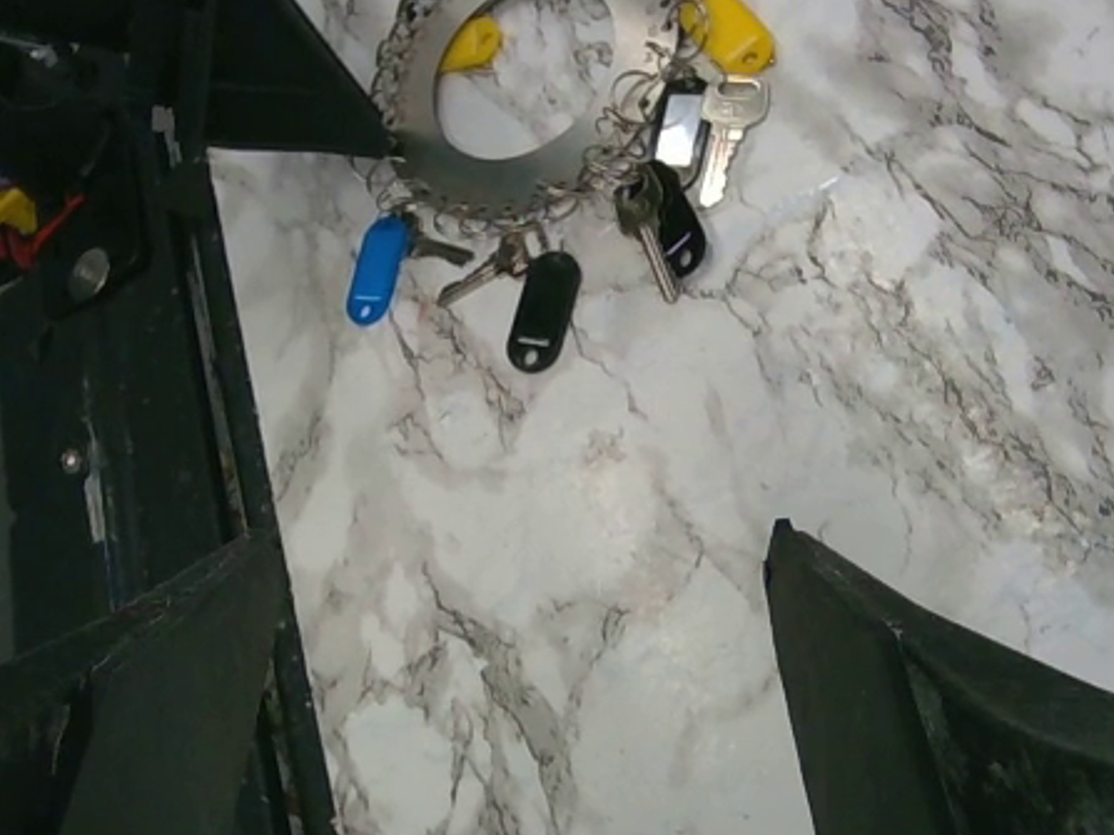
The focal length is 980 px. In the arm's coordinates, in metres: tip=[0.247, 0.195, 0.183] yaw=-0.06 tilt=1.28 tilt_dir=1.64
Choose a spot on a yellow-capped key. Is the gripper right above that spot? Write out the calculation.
Yellow-capped key: at (733, 36)
Where the gripper would land: (782, 682)
Gap right in the picture: about 0.009 m, after correcting for the viewing angle (in raw pixels, the point is left of the landing spot)
Gap up in the picture: about 0.234 m
Picture right, in the arm's axes = (cos(yaw), sin(yaw)) = (cos(-0.06), sin(-0.06)) = (0.998, -0.060)
Picture up, in the arm's axes = (-sin(yaw), cos(yaw)) = (0.060, 0.998)
Move = gap right * picture right + gap up * picture up = 0.009 * (0.998, -0.060) + 0.234 * (0.060, 0.998) = (0.023, 0.233) m
New position = tip + move = (0.247, 0.195) + (0.023, 0.233) = (0.270, 0.428) m
Distance to move = sqrt(0.023^2 + 0.233^2) = 0.234 m
Lined up (within 0.02 m)? 0.234 >= 0.02, so no
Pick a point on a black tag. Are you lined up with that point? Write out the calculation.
Black tag: at (549, 290)
Where the gripper would land: (782, 682)
Gap right in the picture: about -0.071 m
Gap up in the picture: about 0.148 m
Picture right, in the arm's axes = (cos(yaw), sin(yaw)) = (cos(-0.06), sin(-0.06)) = (0.998, -0.060)
Picture up, in the arm's axes = (-sin(yaw), cos(yaw)) = (0.060, 0.998)
Move = gap right * picture right + gap up * picture up = -0.071 * (0.998, -0.060) + 0.148 * (0.060, 0.998) = (-0.062, 0.152) m
New position = tip + move = (0.247, 0.195) + (-0.062, 0.152) = (0.185, 0.347) m
Distance to move = sqrt((-0.062)^2 + 0.152^2) = 0.164 m
Lined up (within 0.02 m)? 0.164 >= 0.02, so no
